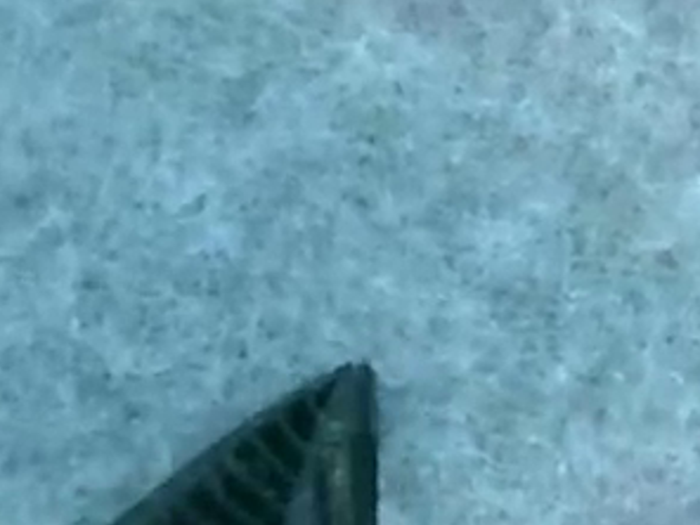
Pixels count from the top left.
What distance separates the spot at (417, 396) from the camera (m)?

0.119 metres

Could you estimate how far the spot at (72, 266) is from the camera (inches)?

4.6 inches

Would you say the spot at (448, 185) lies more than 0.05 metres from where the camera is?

Yes

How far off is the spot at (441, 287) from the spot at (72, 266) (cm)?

3.9 centimetres

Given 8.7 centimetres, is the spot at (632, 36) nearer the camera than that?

No

